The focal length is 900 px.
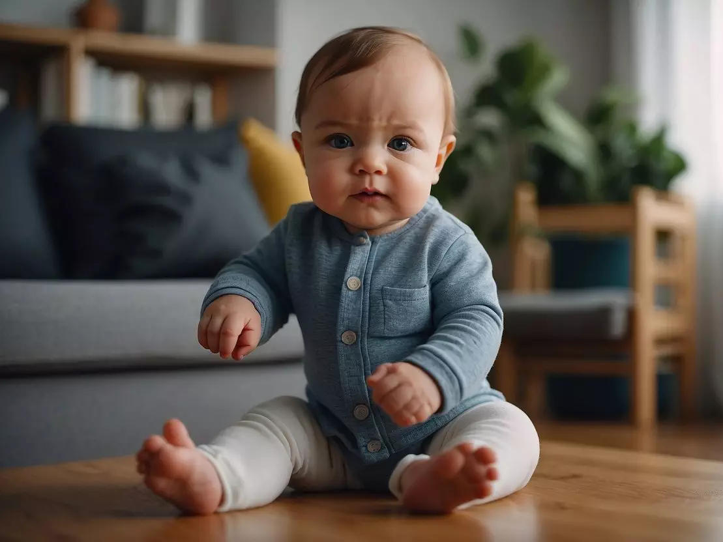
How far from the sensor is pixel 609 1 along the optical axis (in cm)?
352

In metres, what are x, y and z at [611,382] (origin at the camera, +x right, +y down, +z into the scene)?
(0.77, 0.34, 2.78)

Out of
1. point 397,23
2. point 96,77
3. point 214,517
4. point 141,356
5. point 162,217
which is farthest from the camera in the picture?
point 397,23

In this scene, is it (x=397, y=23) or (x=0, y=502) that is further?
(x=397, y=23)

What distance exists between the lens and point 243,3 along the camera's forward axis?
10.5ft

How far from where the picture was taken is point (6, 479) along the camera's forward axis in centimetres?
120

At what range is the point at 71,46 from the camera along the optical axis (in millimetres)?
2727

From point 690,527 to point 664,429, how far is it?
173 cm

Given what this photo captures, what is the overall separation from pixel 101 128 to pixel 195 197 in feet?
1.17

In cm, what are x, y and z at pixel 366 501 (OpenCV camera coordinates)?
(1, 26, 103)

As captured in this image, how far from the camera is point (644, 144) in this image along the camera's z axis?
287 cm

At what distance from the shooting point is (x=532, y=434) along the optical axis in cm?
101

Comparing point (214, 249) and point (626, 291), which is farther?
point (626, 291)

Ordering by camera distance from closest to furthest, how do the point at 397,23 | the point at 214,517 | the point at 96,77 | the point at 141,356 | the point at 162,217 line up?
the point at 214,517, the point at 141,356, the point at 162,217, the point at 96,77, the point at 397,23

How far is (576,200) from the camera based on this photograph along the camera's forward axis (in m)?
3.02

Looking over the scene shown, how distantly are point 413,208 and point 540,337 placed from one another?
1.61 meters

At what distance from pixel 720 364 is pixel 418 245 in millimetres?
2229

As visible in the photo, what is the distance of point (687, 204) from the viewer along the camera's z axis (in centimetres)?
286

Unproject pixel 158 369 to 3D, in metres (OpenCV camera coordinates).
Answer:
(-0.34, 0.16, 1.51)

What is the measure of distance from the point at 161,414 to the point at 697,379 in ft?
7.03

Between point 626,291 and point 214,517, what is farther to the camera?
point 626,291

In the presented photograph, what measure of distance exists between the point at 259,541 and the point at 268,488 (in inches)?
6.6

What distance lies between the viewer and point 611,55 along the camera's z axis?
3489 millimetres
